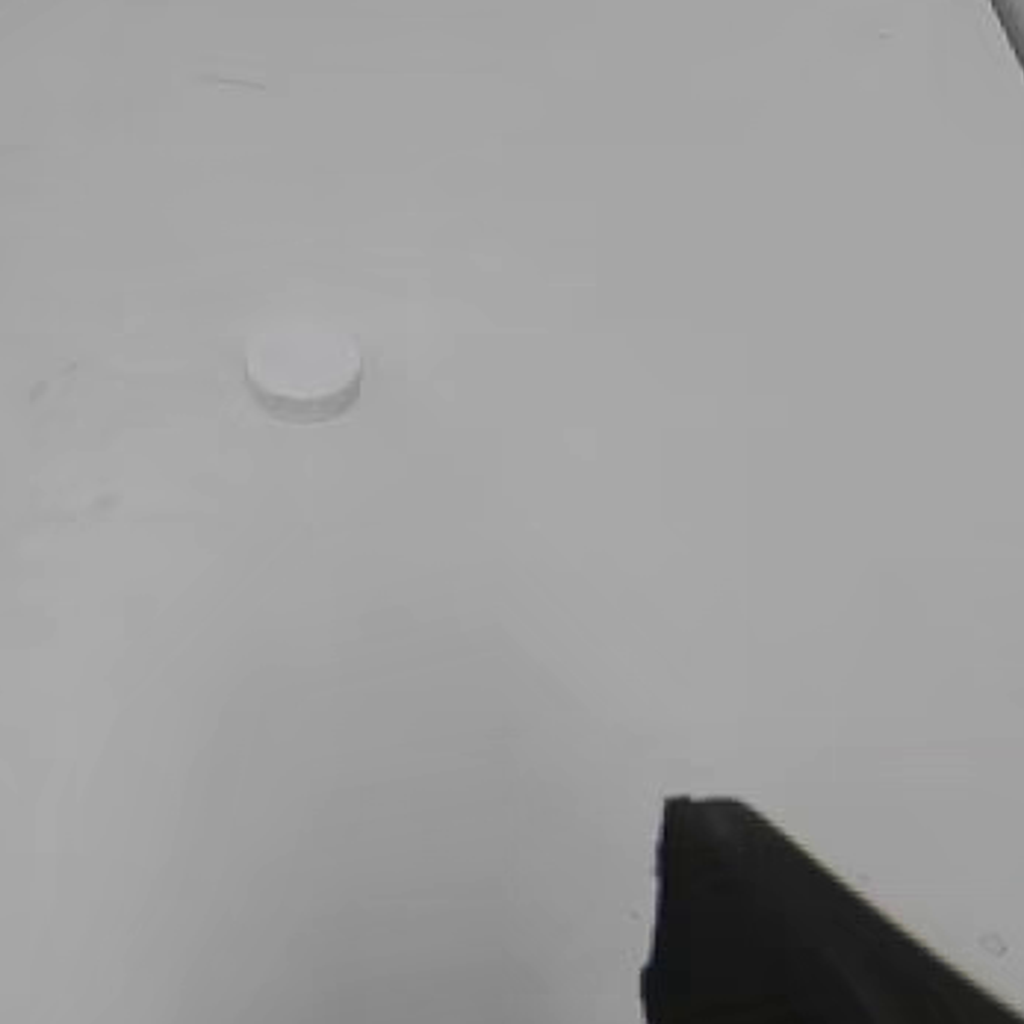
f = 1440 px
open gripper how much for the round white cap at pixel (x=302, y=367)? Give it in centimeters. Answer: 3.7
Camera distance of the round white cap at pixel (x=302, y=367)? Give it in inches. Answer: 19.0
